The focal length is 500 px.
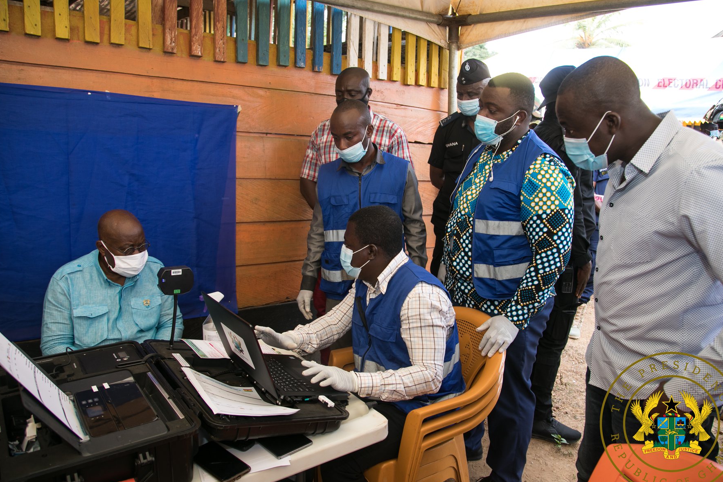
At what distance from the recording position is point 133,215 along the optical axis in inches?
98.0

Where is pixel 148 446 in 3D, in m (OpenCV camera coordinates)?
(-0.48, 0.46, 1.12)

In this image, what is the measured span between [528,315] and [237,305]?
6.35 feet

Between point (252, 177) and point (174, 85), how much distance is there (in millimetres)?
712

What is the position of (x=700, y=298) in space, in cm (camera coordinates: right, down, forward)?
(92, 16, 137)

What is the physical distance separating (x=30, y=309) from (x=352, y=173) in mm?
1848

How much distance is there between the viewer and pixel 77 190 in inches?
105

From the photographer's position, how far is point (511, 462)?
2.32 metres

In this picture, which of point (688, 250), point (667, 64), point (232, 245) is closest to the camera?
point (688, 250)

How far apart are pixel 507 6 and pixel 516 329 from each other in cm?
252

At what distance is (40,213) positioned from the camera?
2571 mm

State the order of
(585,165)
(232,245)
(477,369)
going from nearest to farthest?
1. (585,165)
2. (477,369)
3. (232,245)

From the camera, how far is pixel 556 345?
2996 mm

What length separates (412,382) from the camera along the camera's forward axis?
1.70m

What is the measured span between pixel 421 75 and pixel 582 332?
9.84 feet

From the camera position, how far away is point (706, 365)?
1270mm

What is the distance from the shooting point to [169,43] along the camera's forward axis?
2805mm

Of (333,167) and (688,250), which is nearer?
(688,250)

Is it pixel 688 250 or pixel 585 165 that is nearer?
pixel 688 250

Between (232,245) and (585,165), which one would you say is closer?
(585,165)

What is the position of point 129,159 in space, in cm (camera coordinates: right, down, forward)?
(-131, -46, 279)

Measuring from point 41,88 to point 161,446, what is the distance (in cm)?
216

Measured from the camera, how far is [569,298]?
2895 millimetres
